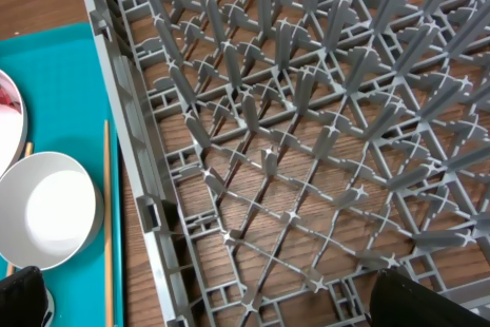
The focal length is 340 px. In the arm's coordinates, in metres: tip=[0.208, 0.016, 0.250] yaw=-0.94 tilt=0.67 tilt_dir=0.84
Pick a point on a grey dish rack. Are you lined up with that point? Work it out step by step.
Grey dish rack: at (348, 131)
Where the gripper would land if lowered straight down: (249, 251)
Error right in the image ≈ 0.103 m
Error up in the image ≈ 0.118 m
Image right, in the arm's axes = (cos(yaw), sin(yaw)) = (cos(-0.94), sin(-0.94)) = (0.590, -0.808)
Image up, in the arm's axes = (-sin(yaw), cos(yaw)) = (0.808, 0.590)
Move = error right × image right + error up × image up = 0.103 × (0.590, -0.808) + 0.118 × (0.808, 0.590) = (0.156, -0.014) m
Target = tip + move = (0.208, 0.016) + (0.156, -0.014) = (0.364, 0.002) m
Distance to move = √(0.156² + (-0.014)²) = 0.157 m
Lined up (within 0.02 m)? 0.157 ≥ 0.02, so no
